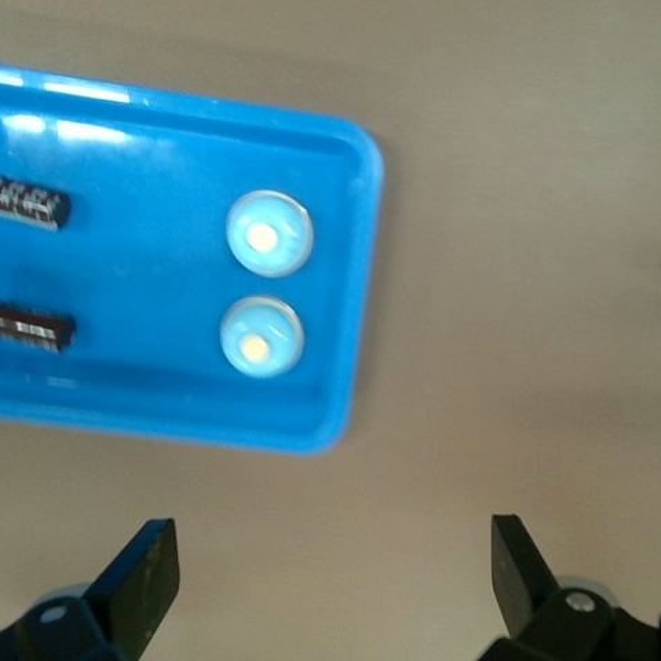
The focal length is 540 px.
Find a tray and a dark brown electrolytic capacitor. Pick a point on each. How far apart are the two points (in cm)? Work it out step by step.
Tray: at (153, 165), depth ≈ 40.4 cm
Dark brown electrolytic capacitor: at (50, 331), depth ≈ 40.6 cm
Offset in the image plane ≈ 15.0 cm
Depth offset = 40.6 − 40.4 = 0.2 cm
Total distance = √(offset in the image plane² + depth offset²) = √(15.0² + 0.2²) = 15.0 cm
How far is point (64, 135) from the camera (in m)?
0.40
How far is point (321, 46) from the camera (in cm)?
38.8
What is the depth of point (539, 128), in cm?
40.7
